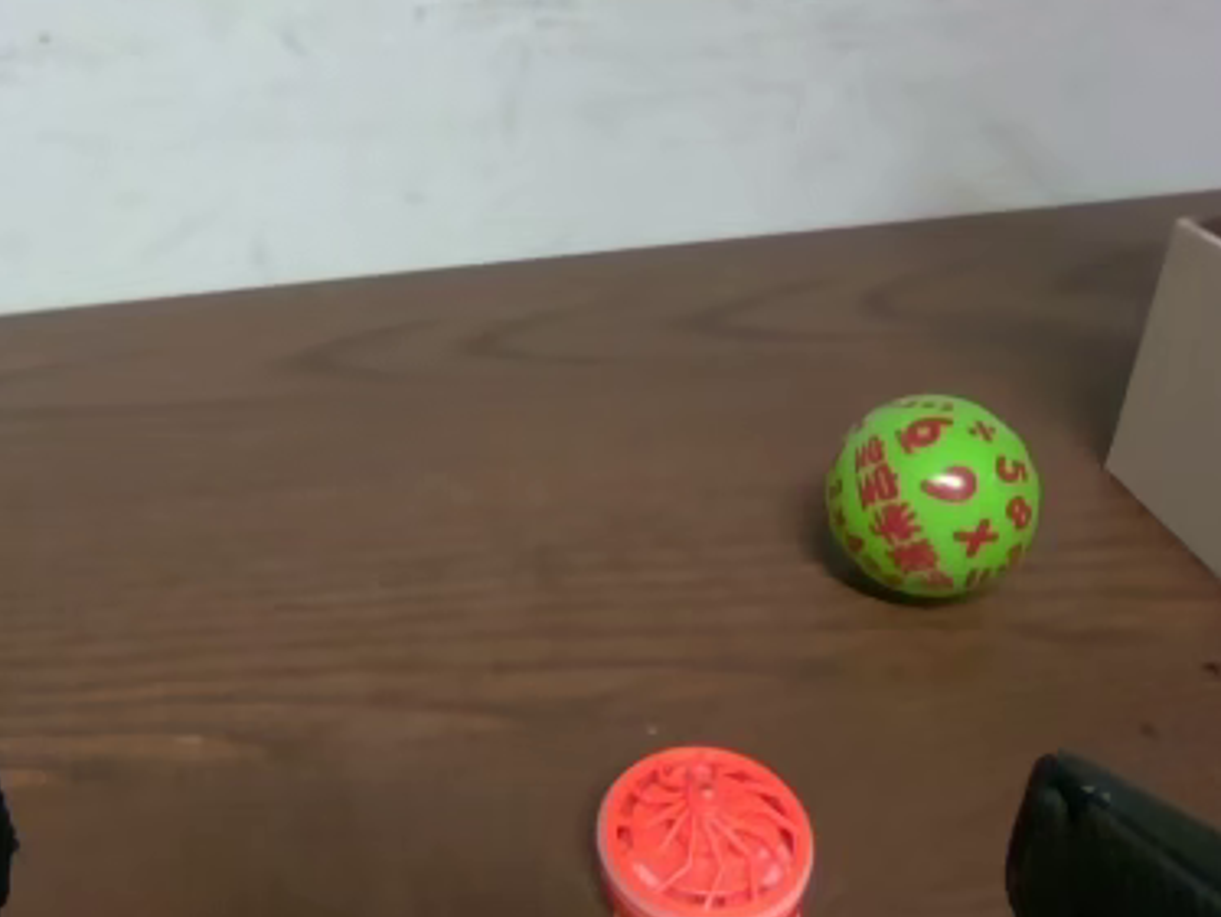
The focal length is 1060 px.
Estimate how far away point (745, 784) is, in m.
0.269
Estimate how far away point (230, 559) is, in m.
0.400
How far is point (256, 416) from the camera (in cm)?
48.8
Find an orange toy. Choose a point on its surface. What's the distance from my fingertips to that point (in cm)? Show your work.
Where the fingertips would meet: at (479, 811), depth: about 9.5 cm
Orange toy: at (703, 823), depth: about 26.0 cm
Forward = object depth - fingertip depth = 26.0 - 9.5 = 16.5 cm
Right of the fingertips: about 5.3 cm
Down from the fingertips: about 6.2 cm
Straight-line distance = sqrt(forward^2 + right^2 + down^2) = sqrt(16.5^2 + 5.3^2 + 6.2^2) = 18.4 cm
